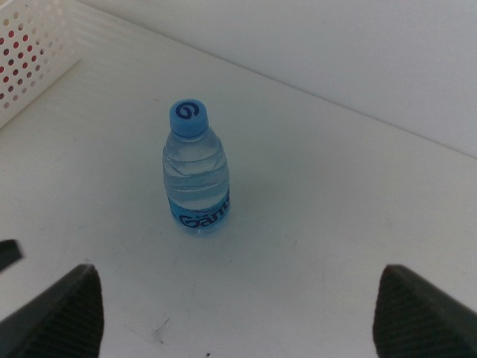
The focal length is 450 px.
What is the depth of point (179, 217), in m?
0.463
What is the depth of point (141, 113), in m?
0.606
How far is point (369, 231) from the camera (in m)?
0.489
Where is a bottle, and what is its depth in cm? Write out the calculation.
Position in the image: (196, 164)
Endpoints: (163, 167), (227, 167)
Apparent span = 227 - 163 = 64 px
True span ~ 6.1 cm
Depth = focal length * true span / apparent span = 450 * 6.1 / 64 = 42.9 cm
